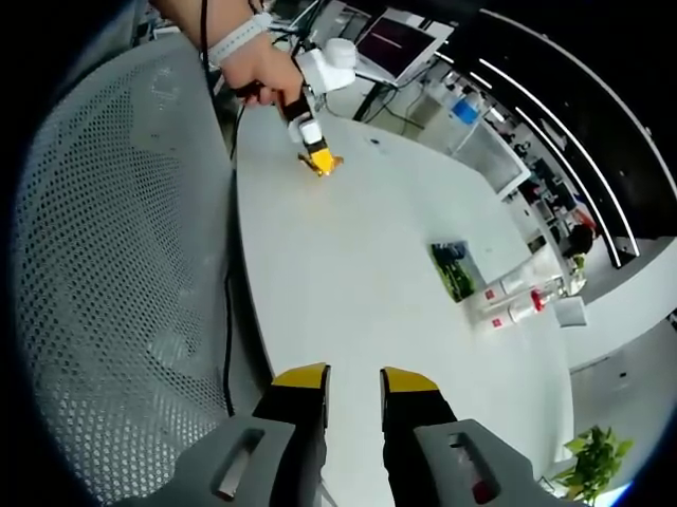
[request] I'd like to know the distance between the spot at x=296, y=377 and the spot at x=264, y=232.
A. 0.094 m
B. 0.195 m
C. 0.406 m
D. 0.045 m
[reply] B. 0.195 m
[request] How far back from the spot at x=272, y=276 is the spot at x=425, y=87 along the optical axis?
A. 1.294 m
B. 2.236 m
[reply] B. 2.236 m
[request] Which is farther out, the spot at x=426, y=135 or the spot at x=488, y=378?
A. the spot at x=426, y=135
B. the spot at x=488, y=378
[reply] A. the spot at x=426, y=135
[request] How far does the camera sit from the spot at x=264, y=232?
A. 1.018 m
B. 0.248 m
C. 2.064 m
D. 0.502 m
[reply] B. 0.248 m
[request] Which is at less depth: the spot at x=296, y=235 or the spot at x=296, y=377?
A. the spot at x=296, y=235
B. the spot at x=296, y=377
[reply] B. the spot at x=296, y=377
[request] distance the spot at x=425, y=87 and the spot at x=488, y=378
A. 3.719 m
B. 8.067 m
[reply] A. 3.719 m
